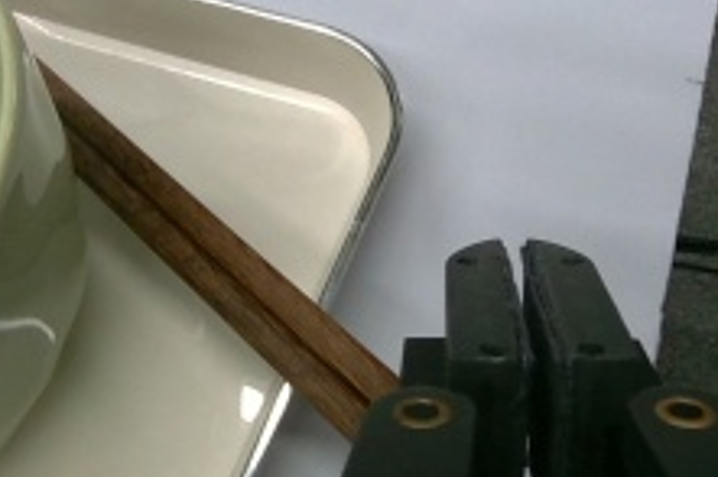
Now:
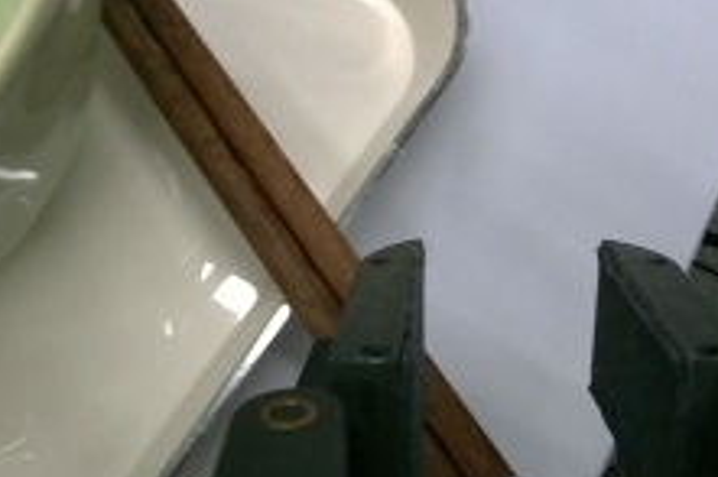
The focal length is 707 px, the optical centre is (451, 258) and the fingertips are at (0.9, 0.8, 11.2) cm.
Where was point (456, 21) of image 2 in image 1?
[390, 102]
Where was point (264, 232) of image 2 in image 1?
[251, 323]
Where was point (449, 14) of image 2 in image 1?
[384, 98]
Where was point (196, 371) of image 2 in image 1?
[229, 467]
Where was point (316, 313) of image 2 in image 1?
[310, 383]
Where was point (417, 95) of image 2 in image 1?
[371, 174]
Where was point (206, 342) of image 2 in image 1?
[231, 439]
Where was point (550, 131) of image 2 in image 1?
[506, 174]
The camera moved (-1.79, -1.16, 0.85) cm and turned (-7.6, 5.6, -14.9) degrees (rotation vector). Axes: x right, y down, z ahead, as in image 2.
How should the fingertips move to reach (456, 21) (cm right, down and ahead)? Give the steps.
Match in image 1: (390, 102)
Lens distortion: small
Corrected for the turn = (390, 102) rotated by (7.6, -5.6, 14.9) degrees = (374, -22)
Shift in x = 374 - 456 = -82 px
Pixels from centre = 374 - 451 = -77 px
Depth = (focal length · move right - pixels from centre · move ahead) / shift = (707 · (-1.79) - (-77) · 0.85) / (-82) = (-1265.53 - (-65.45)) / (-82) = -1200.08 / (-82) = 14.6 cm
Right of the camera = (x - centre x) · depth / focal length = (456 - 451) · 14.6 / 707 = 0.1 cm
Down from the camera = (y - centre y) · depth / focal length = (21 - 258) · 14.6 / 707 = -4.9 cm
From the fingertips = (right, down, depth) - fingertips = (0.1, -4.9, 14.6) - (0.9, 0.8, 11.2) = (-0.8, -5.7, 3.4) cm
Would the fingertips close on that exact spot? no
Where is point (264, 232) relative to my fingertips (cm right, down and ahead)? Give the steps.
Match in image 1: (251, 323)
Lens distortion: small
Corrected for the turn = (251, 323) rotated by (7.6, -5.6, 14.9) degrees = (176, 166)
Shift in x = 176 - 264 = -88 px
Pixels from centre = 176 - 451 = -275 px
Depth = (focal length · move right - pixels from centre · move ahead) / shift = (707 · (-1.79) - (-275) · 0.85) / (-88) = (-1265.53 - (-233.75)) / (-88) = -1031.78 / (-88) = 11.7 cm
Right of the camera = (x - centre x) · depth / focal length = (264 - 451) · 11.7 / 707 = -3.1 cm
Down from the camera = (y - centre y) · depth / focal length = (232 - 258) · 11.7 / 707 = -0.4 cm
From the fingertips = (right, down, depth) - fingertips = (-3.1, -0.4, 11.7) - (0.9, 0.8, 11.2) = (-4.0, -1.2, 0.5) cm
Would the fingertips close on that exact spot? maybe
